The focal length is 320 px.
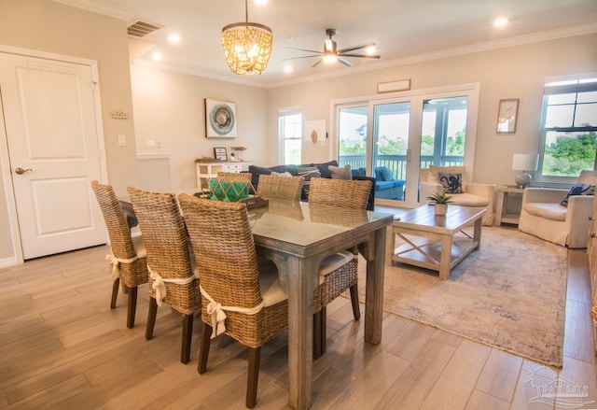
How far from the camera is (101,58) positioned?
11.7ft

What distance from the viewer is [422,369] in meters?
1.72

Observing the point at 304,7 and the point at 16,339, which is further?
the point at 304,7

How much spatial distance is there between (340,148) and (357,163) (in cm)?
50

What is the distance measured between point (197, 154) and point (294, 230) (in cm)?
551

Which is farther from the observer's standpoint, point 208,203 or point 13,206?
point 13,206

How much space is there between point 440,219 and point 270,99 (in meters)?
5.69

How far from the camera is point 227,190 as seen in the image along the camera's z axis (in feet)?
6.31

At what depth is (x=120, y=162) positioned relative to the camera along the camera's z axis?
386 cm

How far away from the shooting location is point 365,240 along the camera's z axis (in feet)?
5.71

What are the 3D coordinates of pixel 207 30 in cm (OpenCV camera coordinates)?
(-121, -232, 430)

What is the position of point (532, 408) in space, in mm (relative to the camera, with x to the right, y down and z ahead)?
(1051, 914, 1457)

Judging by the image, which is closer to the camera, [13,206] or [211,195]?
[211,195]

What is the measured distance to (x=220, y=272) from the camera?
144 centimetres

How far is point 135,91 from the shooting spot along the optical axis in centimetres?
555

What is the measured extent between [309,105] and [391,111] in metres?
1.88

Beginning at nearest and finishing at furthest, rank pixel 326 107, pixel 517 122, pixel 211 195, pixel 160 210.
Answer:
pixel 160 210, pixel 211 195, pixel 517 122, pixel 326 107

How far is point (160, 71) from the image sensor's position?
5855mm

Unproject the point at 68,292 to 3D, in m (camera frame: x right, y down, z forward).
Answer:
(-1.87, 0.71, 2.63)

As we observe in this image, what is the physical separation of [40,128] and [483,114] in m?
5.78

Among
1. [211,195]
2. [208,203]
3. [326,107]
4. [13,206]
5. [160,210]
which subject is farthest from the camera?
[326,107]

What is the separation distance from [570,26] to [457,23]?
1498mm

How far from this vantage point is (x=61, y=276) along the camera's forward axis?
2.95 metres
